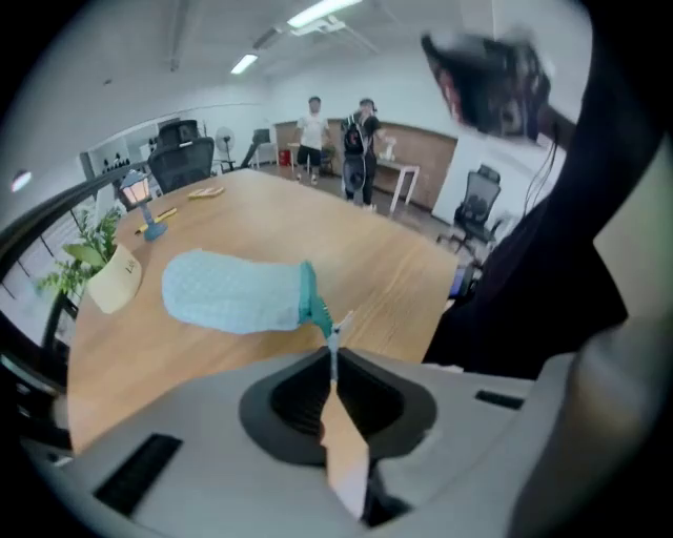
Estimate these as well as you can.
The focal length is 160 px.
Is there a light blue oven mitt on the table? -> Yes, a light blue mitt is lying on the table.
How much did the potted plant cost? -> I can't tell the plant's price from the photo.
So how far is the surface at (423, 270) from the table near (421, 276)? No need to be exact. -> The distance from the surface at (423, 270) to the table near (421, 276) is 2 cm.
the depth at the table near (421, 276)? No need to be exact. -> Measured from the camera, the table near (421, 276) is 27 cm away.
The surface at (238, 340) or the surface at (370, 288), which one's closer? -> Of the surface at (370, 288) and the surface at (238, 340), the shallower in depth is the surface at (238, 340).
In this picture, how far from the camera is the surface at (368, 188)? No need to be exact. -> The surface at (368, 188) has a depth from the camera of 214 cm.
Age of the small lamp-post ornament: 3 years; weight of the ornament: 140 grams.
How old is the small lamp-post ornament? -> The lamp-post ornament is 3 years old.
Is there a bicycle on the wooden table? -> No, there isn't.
